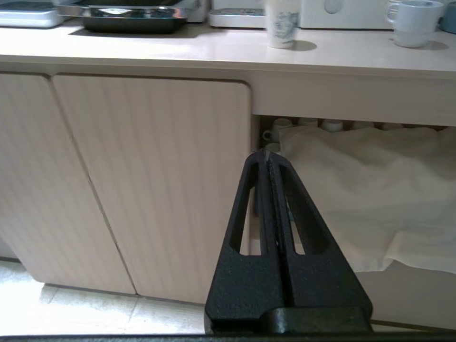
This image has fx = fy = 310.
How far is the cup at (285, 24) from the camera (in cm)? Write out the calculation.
True size ≈ 6.2 cm
Opposite edges: (265, 24), (298, 24)
Size in the image = 298 − 265 = 33 px
Distance from the camera = focal length × true size ÷ size in the image = 310 × 6.2 ÷ 33 = 58.2 cm
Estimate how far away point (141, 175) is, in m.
0.758
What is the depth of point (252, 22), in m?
0.732
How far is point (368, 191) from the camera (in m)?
0.828
